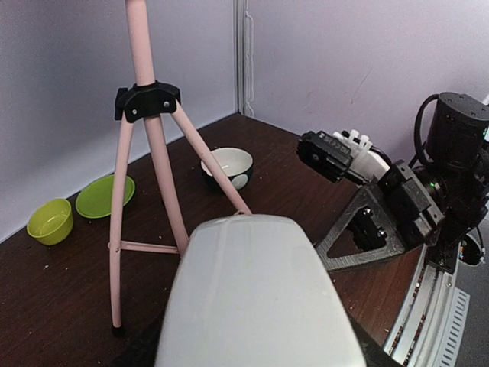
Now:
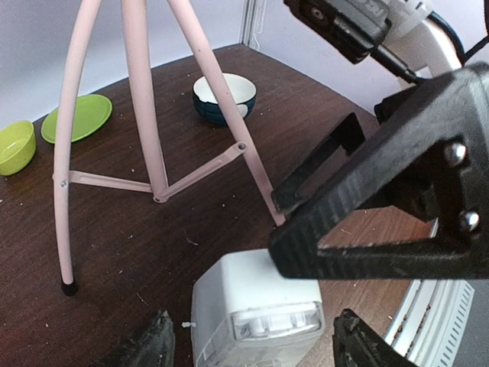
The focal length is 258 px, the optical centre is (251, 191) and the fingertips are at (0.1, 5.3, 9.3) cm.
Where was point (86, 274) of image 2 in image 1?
[130, 320]
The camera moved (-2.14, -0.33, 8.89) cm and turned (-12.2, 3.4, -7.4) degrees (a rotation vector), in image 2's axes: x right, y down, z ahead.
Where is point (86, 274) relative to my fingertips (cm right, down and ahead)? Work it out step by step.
Same point in image 1: (130, 320)
Lens distortion: too large to triangulate
Estimated depth: about 25.8 cm
Right of the camera: about -19.9 cm
Down from the camera: about 10.0 cm
From the fingertips = (right, down, depth) - fingertips = (-19.9, 10.0, 25.8) - (0.1, 5.3, 9.3) = (-20.0, 4.7, 16.5) cm
Between the fingers? no
